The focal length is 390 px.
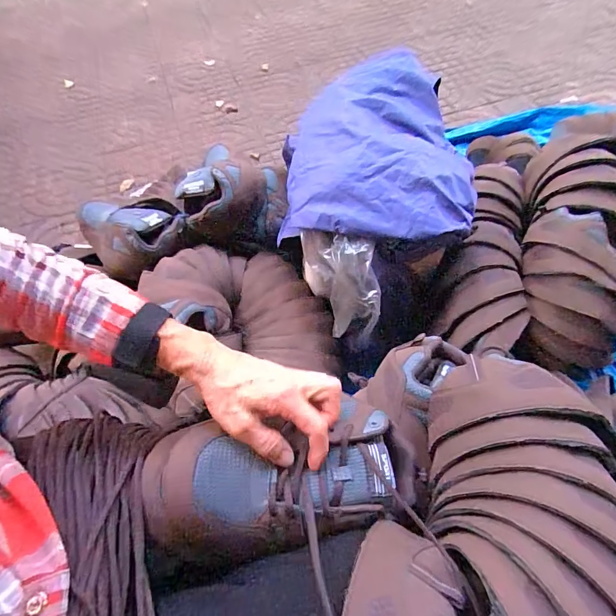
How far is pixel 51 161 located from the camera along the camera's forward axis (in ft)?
4.005

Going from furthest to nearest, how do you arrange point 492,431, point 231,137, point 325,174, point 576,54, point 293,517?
point 576,54 → point 231,137 → point 325,174 → point 492,431 → point 293,517

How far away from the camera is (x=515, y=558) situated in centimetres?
28.2

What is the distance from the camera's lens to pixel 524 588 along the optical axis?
0.275m

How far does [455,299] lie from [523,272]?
13.6 cm

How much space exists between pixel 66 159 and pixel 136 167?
0.218 metres

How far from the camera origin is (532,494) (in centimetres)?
31.0

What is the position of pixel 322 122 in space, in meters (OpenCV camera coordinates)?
(0.023, -0.299, 0.626)

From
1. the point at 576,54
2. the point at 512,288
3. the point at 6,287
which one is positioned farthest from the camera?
the point at 576,54

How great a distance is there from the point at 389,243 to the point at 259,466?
1.303ft

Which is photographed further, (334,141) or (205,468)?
(334,141)

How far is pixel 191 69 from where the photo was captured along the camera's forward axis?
5.081ft

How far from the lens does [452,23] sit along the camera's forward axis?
1.587 m

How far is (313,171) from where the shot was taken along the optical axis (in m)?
0.608

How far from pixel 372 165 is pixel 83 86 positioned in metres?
1.453

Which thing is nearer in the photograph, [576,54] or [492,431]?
[492,431]

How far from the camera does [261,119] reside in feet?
4.241

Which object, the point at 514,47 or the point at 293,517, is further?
the point at 514,47

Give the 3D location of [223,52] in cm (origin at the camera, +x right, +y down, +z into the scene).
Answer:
(-32.7, -98.6, 150.6)

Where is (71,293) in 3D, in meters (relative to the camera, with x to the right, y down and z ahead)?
(-0.182, -0.011, 0.299)

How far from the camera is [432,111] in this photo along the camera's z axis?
2.132ft

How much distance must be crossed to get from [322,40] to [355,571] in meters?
1.805

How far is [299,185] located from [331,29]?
133.3cm
